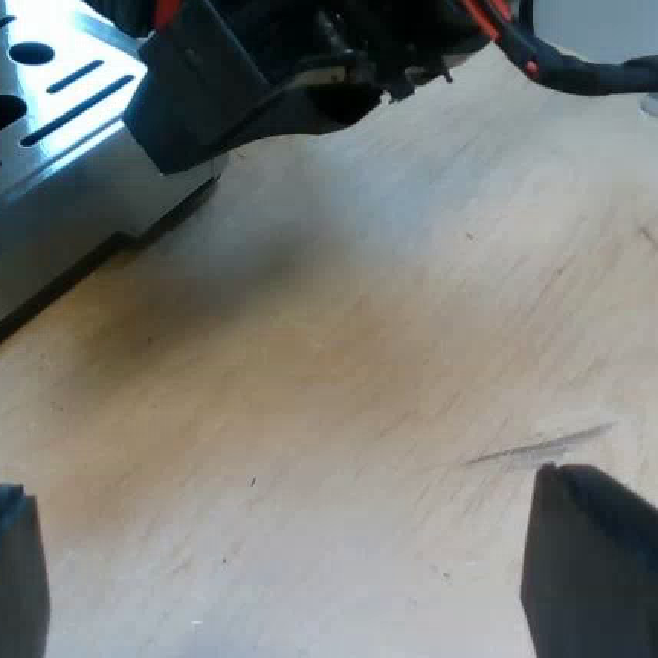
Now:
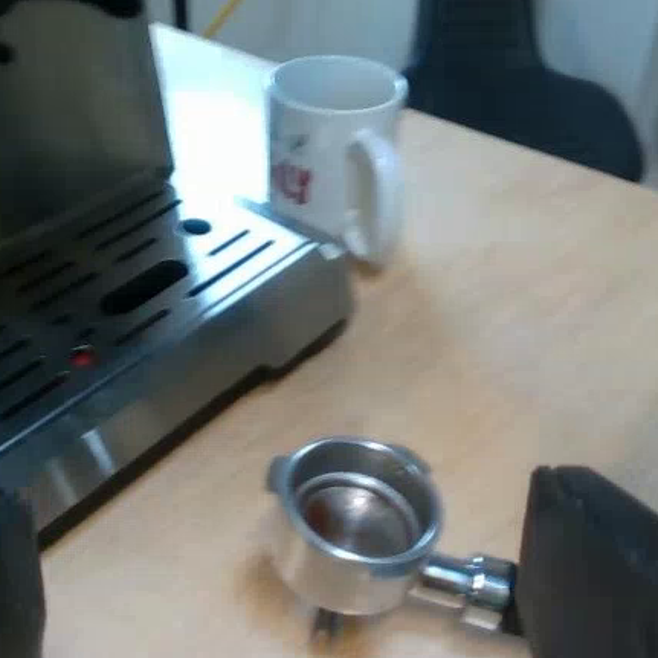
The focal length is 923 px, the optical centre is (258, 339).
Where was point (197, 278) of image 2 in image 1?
[35, 122]
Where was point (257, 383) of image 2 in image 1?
[111, 253]
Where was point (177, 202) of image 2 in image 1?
[9, 18]
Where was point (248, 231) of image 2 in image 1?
[100, 62]
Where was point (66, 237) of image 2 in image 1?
out of view
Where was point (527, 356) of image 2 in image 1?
[418, 225]
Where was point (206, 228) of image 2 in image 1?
[48, 55]
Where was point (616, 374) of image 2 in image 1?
[510, 248]
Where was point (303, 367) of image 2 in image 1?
[166, 234]
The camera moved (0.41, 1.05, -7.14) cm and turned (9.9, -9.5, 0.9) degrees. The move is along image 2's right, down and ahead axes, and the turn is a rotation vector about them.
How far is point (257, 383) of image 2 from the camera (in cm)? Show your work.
Match in image 1: (111, 253)
Lens distortion: small
With the camera's turn undone = (111, 253) rotated by (-9.9, 9.5, -0.9) degrees = (266, 414)
Parallax in y = 414 - 383 = 31 px
Pixels from centre = 414 - 339 = 75 px
Depth = (focal length * move down - pixels from centre * move ahead) / parallax = (923 * 1.05 - 75 * (-7.14)) / 31 = (969.15 - (-535.5)) / 31 = 1504.65 / 31 = 48.5 cm
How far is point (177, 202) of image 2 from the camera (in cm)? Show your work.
Match in image 1: (9, 18)
Lens distortion: small
With the camera's turn undone = (9, 18) rotated by (-9.9, 9.5, -0.9) degrees = (171, 198)
Parallax in x = 171 - 177 = -6 px, too small to triangulate
Depth ≈ 50.6 cm
